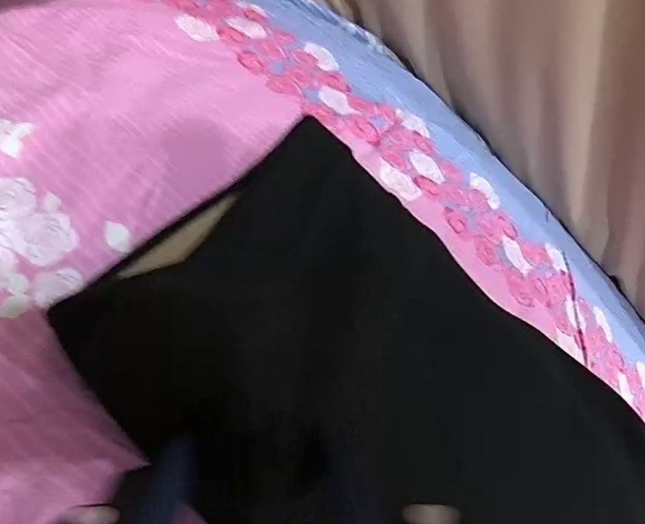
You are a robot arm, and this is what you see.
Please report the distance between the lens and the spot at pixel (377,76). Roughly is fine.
About 41 centimetres.

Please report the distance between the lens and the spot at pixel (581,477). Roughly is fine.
About 20 centimetres.

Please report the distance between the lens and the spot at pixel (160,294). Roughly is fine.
About 15 centimetres.

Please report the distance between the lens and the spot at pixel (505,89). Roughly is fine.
About 40 centimetres.

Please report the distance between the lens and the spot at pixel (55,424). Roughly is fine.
About 11 centimetres.

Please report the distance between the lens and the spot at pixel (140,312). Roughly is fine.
About 14 centimetres.

